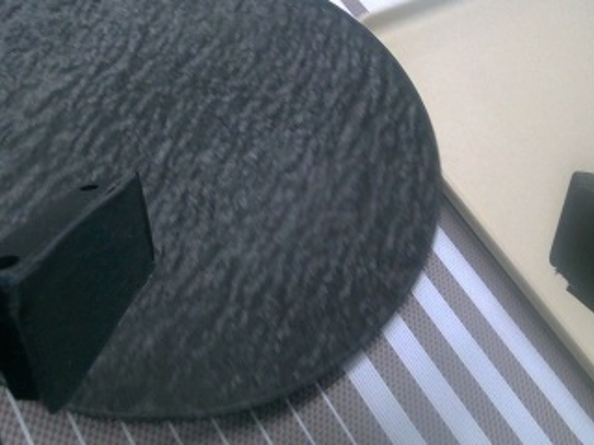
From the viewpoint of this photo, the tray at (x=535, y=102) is 23 cm away.
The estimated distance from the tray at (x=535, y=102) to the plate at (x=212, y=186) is 19 cm.
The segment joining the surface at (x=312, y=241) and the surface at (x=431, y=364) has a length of 7 cm.
